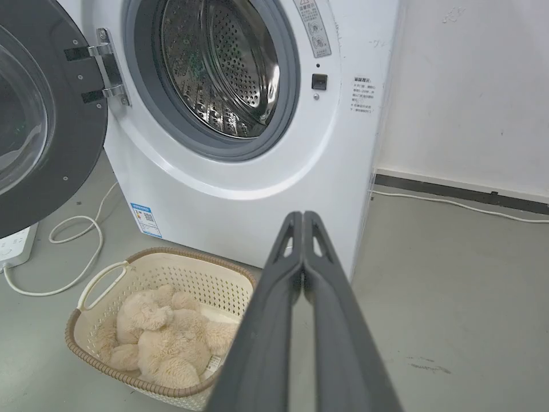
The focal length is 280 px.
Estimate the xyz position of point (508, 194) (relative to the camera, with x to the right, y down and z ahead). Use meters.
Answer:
(0.760, -0.038, 0.841)

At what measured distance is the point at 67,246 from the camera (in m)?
0.857

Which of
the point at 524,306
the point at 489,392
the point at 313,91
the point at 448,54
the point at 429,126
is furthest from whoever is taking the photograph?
the point at 429,126

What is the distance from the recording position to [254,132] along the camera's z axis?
0.555 m

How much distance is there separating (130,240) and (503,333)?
0.980m

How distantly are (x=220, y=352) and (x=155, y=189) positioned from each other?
39.0 cm

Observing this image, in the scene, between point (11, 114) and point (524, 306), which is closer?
point (11, 114)

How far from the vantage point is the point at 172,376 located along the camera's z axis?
0.455m

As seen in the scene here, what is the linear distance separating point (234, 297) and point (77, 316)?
0.271 metres

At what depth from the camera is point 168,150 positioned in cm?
61.3

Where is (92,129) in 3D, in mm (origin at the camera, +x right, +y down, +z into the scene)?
(-345, -147, 551)

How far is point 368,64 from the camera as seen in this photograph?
349 mm

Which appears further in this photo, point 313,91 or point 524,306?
point 524,306

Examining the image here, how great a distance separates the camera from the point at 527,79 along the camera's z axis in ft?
2.185

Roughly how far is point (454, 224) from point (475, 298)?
0.277 metres

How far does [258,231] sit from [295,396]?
317 millimetres

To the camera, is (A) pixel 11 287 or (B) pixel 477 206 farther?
(B) pixel 477 206

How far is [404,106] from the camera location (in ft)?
2.738

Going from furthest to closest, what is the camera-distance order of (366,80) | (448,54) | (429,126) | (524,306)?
1. (429,126)
2. (448,54)
3. (524,306)
4. (366,80)

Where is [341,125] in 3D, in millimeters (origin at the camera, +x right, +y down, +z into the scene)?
(100, -120, 408)

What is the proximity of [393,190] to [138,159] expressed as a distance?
0.808 meters

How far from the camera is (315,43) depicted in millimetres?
377

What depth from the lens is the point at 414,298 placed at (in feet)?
2.105
